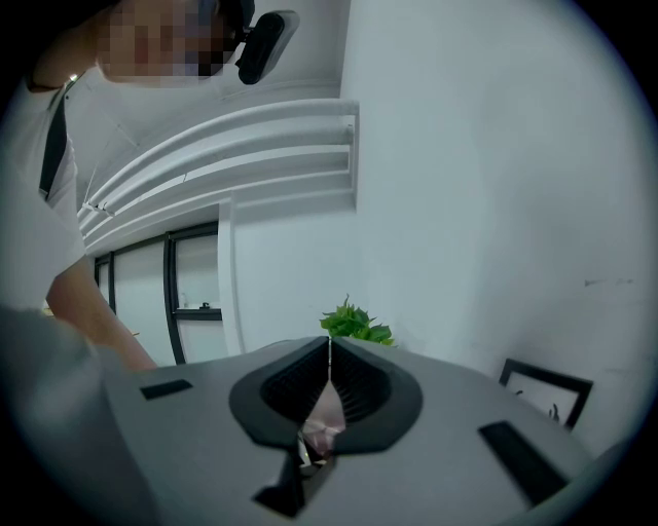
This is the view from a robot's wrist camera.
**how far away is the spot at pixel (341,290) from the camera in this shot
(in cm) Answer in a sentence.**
Relative to the camera, the spot at pixel (341,290) sits at a depth of 99.4 cm.

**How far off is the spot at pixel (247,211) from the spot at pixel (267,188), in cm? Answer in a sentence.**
The distance of the spot at pixel (267,188) from the spot at pixel (247,211) is about 22.6 cm.

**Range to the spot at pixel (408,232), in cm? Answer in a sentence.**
From where the picture was taken, the spot at pixel (408,232) is about 46.1 cm away.

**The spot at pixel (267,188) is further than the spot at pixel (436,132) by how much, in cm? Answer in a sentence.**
How much farther the spot at pixel (267,188) is than the spot at pixel (436,132) from the camera: 79.7 cm.

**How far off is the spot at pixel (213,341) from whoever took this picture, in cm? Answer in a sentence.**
The spot at pixel (213,341) appears at a camera distance of 112.6 cm.

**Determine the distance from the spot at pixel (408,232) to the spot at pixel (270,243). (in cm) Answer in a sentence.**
The real-world distance between the spot at pixel (408,232) and the spot at pixel (270,243) is approximately 84.7 cm.

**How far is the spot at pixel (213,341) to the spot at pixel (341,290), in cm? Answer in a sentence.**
The 3D distance between the spot at pixel (213,341) and the spot at pixel (341,290) comes to 128.3 cm.

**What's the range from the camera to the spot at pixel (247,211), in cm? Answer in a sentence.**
As far as I can tell, the spot at pixel (247,211) is 102.1 cm from the camera.

